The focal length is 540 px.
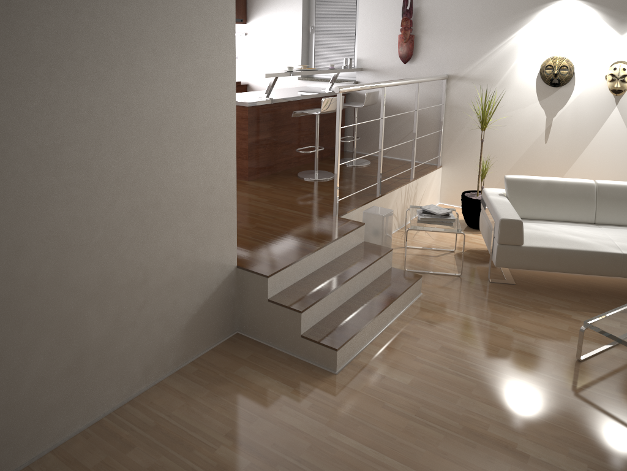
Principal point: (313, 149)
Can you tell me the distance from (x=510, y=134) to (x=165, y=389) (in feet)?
14.1

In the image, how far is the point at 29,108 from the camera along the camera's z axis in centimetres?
215

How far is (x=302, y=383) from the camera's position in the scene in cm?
294

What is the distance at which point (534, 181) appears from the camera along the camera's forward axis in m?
4.57

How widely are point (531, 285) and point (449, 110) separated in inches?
94.0

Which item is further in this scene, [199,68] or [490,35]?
[490,35]

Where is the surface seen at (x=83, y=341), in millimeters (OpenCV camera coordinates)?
(-1074, 897, 2505)

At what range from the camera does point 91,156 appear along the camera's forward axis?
2.41 metres

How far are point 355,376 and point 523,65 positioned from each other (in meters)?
3.83

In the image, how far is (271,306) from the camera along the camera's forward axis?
3.25 m

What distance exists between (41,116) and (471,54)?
468 cm

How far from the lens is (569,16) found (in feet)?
17.2

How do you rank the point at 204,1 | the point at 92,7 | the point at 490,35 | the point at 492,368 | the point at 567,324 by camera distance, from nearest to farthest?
1. the point at 92,7
2. the point at 204,1
3. the point at 492,368
4. the point at 567,324
5. the point at 490,35

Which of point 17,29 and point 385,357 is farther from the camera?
point 385,357

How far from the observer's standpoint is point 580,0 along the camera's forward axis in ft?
16.9

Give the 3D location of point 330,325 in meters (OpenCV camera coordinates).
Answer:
(0.11, 1.07, 3.26)

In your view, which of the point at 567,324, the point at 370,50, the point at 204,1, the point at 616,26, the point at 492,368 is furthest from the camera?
the point at 370,50

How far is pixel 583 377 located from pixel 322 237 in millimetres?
1808

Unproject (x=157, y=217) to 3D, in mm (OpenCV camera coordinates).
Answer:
(-807, 351, 2776)

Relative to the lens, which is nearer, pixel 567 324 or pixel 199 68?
pixel 199 68

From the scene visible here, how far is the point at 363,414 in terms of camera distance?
2708mm

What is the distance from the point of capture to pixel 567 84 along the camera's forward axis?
17.5 ft

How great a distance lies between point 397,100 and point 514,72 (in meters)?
1.38
